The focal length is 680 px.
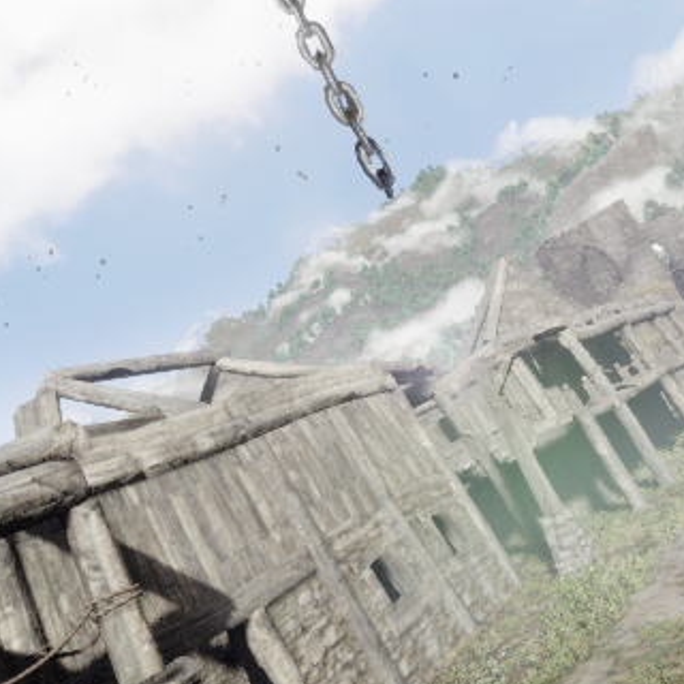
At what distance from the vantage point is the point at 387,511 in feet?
45.4

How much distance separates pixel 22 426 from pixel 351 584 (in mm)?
5950

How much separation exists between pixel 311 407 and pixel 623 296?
30.3m

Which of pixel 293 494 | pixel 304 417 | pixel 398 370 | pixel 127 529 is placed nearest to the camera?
pixel 127 529

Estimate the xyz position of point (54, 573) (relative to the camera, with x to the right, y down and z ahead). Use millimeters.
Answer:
(-3581, 2870, 8966)

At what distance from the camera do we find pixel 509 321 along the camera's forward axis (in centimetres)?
2390

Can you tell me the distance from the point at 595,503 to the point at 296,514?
467 inches

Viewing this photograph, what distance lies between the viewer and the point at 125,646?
22.5 feet

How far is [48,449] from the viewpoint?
737 centimetres

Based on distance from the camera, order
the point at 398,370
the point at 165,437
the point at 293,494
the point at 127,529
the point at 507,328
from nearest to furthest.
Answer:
the point at 127,529, the point at 165,437, the point at 293,494, the point at 398,370, the point at 507,328

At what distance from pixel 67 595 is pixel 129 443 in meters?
2.46

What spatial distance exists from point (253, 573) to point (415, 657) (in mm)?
3468

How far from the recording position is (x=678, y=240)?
58.5m

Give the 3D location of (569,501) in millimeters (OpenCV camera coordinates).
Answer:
(6939, 4785, 20963)

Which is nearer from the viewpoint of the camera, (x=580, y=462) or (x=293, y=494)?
(x=293, y=494)

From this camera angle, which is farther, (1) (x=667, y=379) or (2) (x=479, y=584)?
(1) (x=667, y=379)

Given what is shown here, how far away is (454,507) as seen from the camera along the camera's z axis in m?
15.3

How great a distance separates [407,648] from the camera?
12.2 metres

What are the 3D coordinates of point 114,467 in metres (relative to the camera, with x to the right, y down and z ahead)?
(-3.30, 1.79, 10.27)

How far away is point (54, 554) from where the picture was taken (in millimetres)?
9085

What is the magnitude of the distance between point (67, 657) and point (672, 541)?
1009cm

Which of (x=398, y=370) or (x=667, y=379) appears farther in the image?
(x=667, y=379)

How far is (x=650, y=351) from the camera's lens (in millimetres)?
23406
